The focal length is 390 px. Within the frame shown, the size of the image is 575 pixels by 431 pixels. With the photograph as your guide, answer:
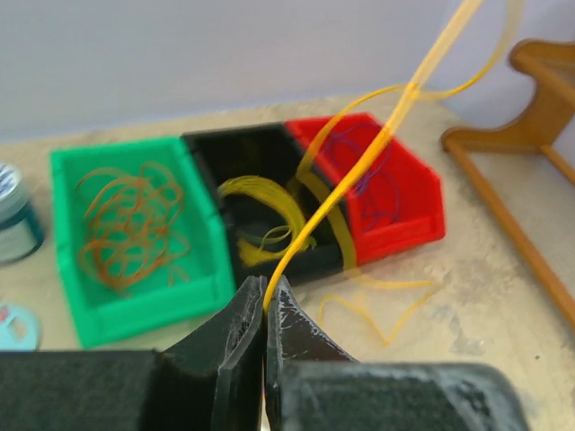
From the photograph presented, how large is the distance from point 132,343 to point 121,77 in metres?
0.351

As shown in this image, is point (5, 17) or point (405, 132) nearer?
point (5, 17)

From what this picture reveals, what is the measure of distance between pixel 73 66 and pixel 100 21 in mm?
64

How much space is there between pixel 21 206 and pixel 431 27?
0.715 metres

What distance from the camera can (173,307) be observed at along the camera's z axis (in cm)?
30.1

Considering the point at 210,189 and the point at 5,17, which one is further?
the point at 5,17

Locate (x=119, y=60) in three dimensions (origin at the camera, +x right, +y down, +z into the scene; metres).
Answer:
(-0.212, -0.195, 0.486)

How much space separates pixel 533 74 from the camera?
48.2 centimetres

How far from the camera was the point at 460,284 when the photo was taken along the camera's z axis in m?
0.410

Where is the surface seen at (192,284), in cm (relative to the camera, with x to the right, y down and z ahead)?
(-7.6, 5.5, 31.0)

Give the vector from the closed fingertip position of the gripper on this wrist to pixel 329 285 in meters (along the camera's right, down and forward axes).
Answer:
(0.049, 0.043, 0.236)

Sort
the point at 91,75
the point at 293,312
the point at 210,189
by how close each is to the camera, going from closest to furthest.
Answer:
the point at 293,312
the point at 210,189
the point at 91,75

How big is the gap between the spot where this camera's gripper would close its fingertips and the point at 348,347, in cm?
21.9

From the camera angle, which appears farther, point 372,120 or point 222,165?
point 372,120

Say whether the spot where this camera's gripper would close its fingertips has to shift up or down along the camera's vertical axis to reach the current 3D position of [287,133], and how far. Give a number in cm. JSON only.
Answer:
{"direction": "up", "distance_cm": 11.7}

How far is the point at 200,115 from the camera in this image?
1.913 feet

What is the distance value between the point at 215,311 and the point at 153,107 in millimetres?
354

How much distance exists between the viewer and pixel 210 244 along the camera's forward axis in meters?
0.318

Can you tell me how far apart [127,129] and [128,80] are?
0.213 feet

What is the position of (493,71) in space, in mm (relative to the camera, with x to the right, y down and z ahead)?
(358, -250, 667)

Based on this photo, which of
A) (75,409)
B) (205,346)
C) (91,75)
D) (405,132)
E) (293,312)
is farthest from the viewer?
(405,132)

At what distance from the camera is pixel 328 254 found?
360mm

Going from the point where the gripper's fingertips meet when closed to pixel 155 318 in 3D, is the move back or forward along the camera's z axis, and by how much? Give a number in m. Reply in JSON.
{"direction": "forward", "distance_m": 0.148}

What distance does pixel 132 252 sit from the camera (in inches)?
14.57

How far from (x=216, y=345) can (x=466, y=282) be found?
39.5cm

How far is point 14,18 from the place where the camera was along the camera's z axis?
0.408m

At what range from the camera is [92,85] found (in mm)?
490
